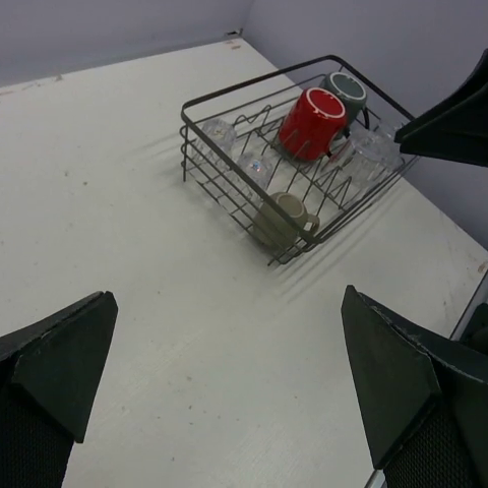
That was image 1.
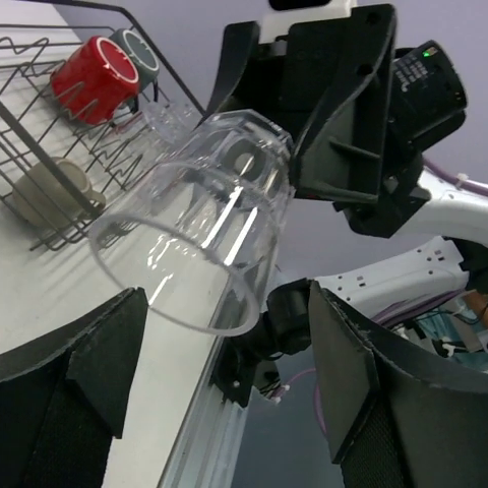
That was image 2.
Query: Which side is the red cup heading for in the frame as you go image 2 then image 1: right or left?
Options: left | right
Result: right
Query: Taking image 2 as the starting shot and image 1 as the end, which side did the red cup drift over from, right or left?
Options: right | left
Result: left
